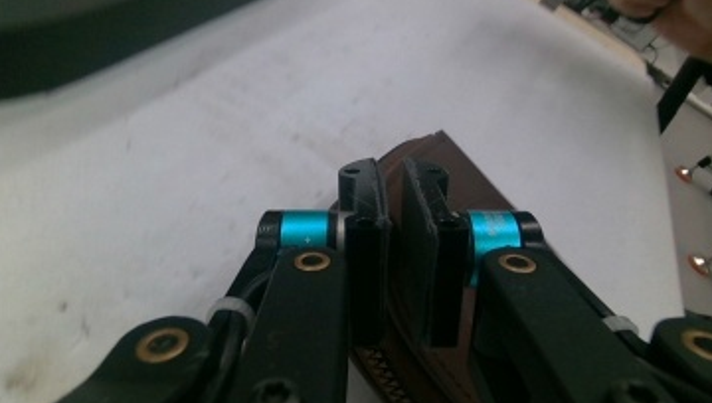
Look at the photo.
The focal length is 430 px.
What is the distance between the camera and the surface at <707, 301>? Tell me briefly.
=> 59 inches or so.
Find the depth of the surface at <353, 28>. Tell me briefly.
=> Around 10 inches.
Please tell me whether the surface at <16, 58> or the surface at <473, 46> is farther from the camera. Tell me briefly.
=> The surface at <473, 46> is the farther one.
From this vantage point, how far off is the surface at <364, 72>? Tell me briefly.
=> That's 10 inches.
